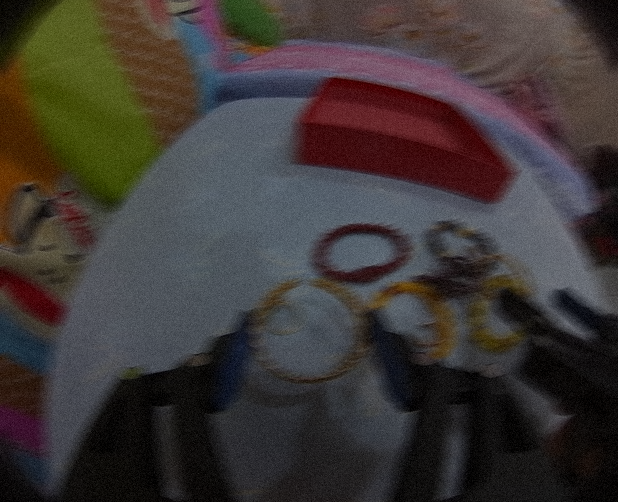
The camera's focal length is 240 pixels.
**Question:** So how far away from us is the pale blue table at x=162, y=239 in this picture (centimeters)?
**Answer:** 17.3 centimetres

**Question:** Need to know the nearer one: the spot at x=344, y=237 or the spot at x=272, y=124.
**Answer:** the spot at x=344, y=237

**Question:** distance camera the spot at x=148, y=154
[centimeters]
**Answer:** 24.9 centimetres

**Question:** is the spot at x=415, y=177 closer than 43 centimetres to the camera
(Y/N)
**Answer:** Y

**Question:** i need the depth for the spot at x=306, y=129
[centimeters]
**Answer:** 19.8 centimetres

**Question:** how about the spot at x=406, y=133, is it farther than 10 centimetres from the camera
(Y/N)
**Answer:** Y

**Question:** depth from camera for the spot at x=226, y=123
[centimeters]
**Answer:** 30.6 centimetres

